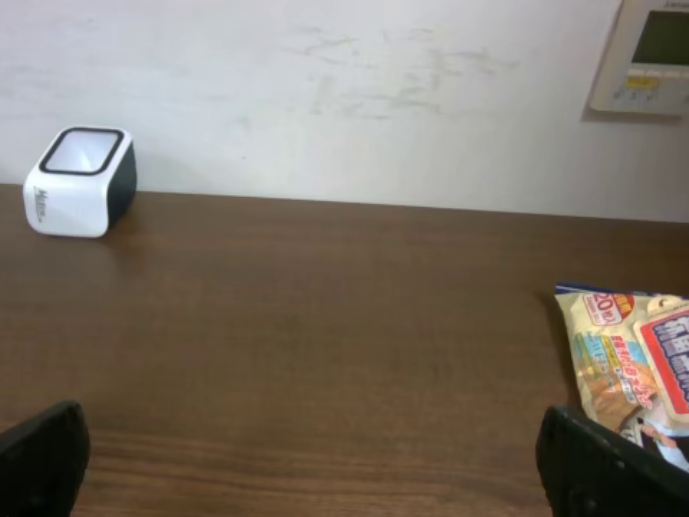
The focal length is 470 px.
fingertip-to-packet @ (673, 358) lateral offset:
right by 25 cm
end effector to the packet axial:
19 cm
